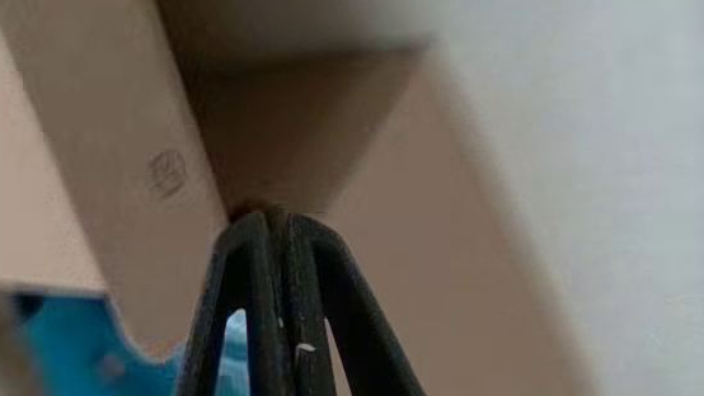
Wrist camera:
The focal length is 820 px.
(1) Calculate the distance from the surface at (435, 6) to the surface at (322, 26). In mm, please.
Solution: 48 mm
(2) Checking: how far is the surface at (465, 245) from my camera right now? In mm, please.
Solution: 320 mm
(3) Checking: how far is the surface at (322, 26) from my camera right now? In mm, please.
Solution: 320 mm
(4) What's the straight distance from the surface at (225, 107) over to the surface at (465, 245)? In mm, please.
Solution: 111 mm
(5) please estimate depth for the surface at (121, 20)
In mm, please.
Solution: 191 mm
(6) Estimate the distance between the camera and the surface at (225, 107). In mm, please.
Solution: 337 mm
